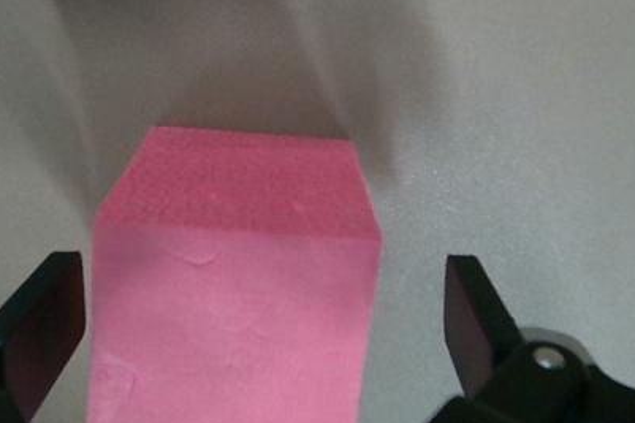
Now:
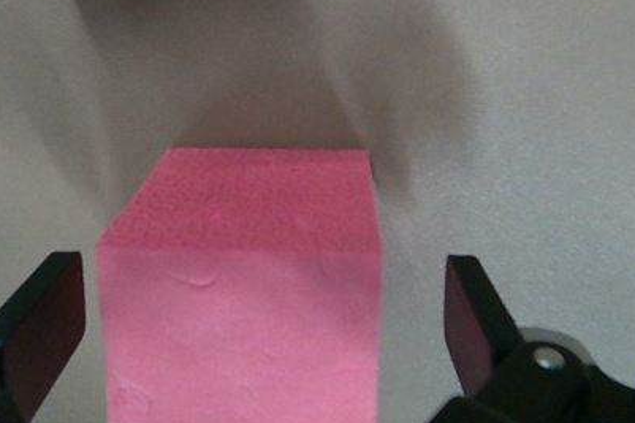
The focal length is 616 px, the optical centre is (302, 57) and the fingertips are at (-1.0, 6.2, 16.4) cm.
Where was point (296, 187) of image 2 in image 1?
[288, 172]
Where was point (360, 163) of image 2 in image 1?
[346, 153]
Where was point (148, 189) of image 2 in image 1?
[138, 165]
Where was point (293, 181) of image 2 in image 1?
[284, 166]
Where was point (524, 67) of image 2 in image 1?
[490, 61]
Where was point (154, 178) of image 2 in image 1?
[143, 154]
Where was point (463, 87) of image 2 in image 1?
[430, 79]
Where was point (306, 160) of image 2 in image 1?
[293, 146]
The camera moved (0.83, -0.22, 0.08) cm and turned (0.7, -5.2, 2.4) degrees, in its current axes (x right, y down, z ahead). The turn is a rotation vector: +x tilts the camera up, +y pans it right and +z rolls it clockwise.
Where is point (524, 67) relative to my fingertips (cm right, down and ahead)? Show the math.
Match in image 1: (490, 61)
Lens distortion: small
Corrected for the turn = (490, 61) rotated by (-0.7, 5.2, -2.4) degrees = (553, 59)
Parallax in x = 553 − 524 = 29 px
Pixels from centre = 553 − 302 = 251 px
Depth = (focal length × move right − pixels from centre × move ahead) / parallax = (616 × 0.83 − 251 × 0.08) / 29 = (511.28 − 20.08) / 29 = 491.2 / 29 = 16.9 cm
Right of the camera = (x − centre x) × depth / focal length = (524 − 302) × 16.9 / 616 = 6.1 cm
Down from the camera = (y − centre y) × depth / focal length = (67 − 57) × 16.9 / 616 = 0.3 cm
Offset = (right, down, depth) − fingertips = (6.1, 0.3, 16.9) − (-1.0, 6.2, 16.4) = (7.1, -5.9, 0.5) cm
Would the fingertips close on that exact spot? no
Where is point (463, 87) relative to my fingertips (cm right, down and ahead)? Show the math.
Match in image 1: (430, 79)
Lens distortion: small
Corrected for the turn = (430, 79) rotated by (-0.7, 5.2, -2.4) degrees = (491, 80)
Parallax in x = 491 − 463 = 28 px
Pixels from centre = 491 − 302 = 189 px
Depth = (focal length × move right − pixels from centre × move ahead) / parallax = (616 × 0.83 − 189 × 0.08) / 28 = (511.28 − 15.12) / 28 = 496.16 / 28 = 17.7 cm
Right of the camera = (x − centre x) × depth / focal length = (463 − 302) × 17.7 / 616 = 4.6 cm
Down from the camera = (y − centre y) × depth / focal length = (87 − 57) × 17.7 / 616 = 0.9 cm
Offset = (right, down, depth) − fingertips = (4.6, 0.9, 17.7) − (-1.0, 6.2, 16.4) = (5.6, -5.3, 1.3) cm
Would the fingertips close on that exact spot? no
